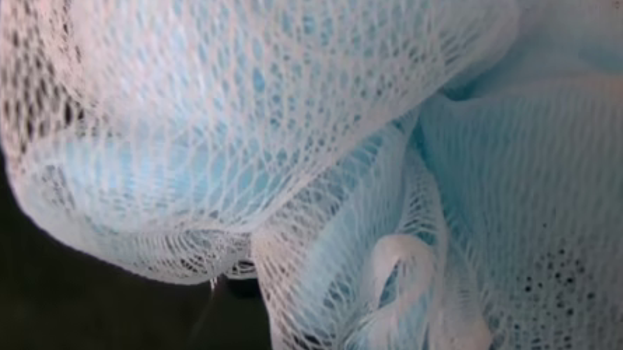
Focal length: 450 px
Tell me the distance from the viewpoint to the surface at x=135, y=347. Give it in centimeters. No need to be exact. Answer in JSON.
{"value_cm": 19}
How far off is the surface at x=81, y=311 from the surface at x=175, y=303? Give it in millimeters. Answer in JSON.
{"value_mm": 40}
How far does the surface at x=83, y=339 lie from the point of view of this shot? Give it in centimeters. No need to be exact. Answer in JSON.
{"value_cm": 19}
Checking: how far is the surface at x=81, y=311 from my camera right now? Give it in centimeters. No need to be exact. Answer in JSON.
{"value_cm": 18}
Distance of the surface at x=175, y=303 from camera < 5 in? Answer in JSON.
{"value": false}
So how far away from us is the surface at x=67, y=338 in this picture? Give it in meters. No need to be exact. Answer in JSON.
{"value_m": 0.19}
